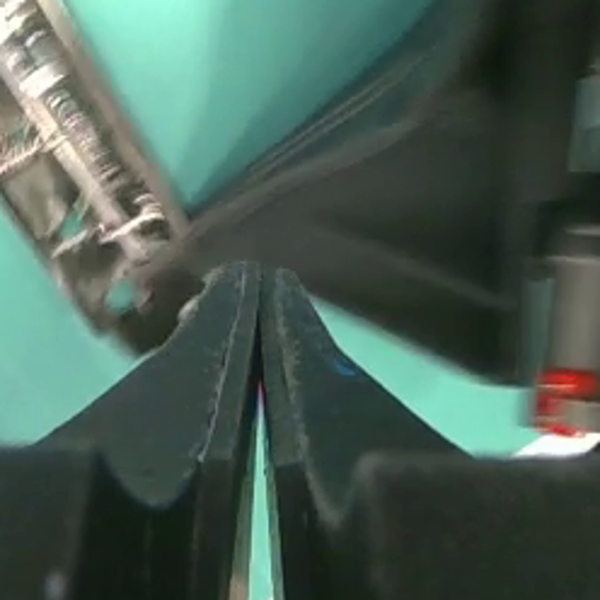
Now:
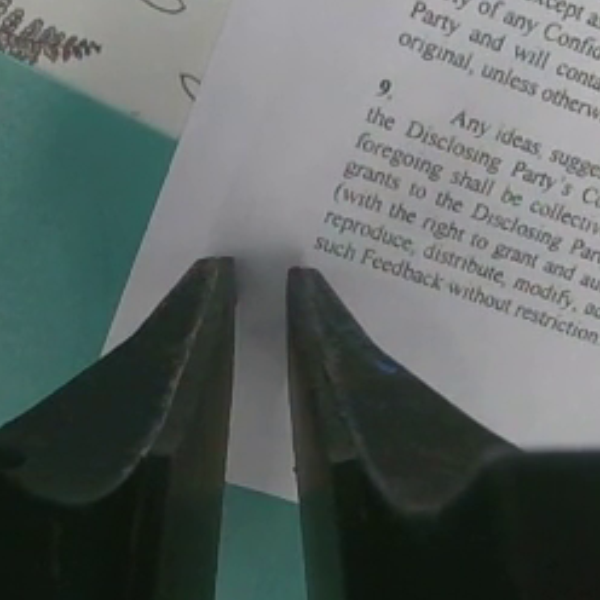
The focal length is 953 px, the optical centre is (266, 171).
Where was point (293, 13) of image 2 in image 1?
out of view
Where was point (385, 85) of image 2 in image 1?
out of view
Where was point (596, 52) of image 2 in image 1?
out of view
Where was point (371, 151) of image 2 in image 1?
out of view
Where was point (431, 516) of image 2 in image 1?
on the gripper
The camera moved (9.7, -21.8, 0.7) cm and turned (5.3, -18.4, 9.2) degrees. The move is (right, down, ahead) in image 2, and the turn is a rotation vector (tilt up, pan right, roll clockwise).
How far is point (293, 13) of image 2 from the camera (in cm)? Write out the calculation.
In image 1: out of view, so can't triangulate
Estimated depth ≈ 14.1 cm
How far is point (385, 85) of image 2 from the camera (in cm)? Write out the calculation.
In image 1: out of view, so can't triangulate
Estimated depth ≈ 14.5 cm
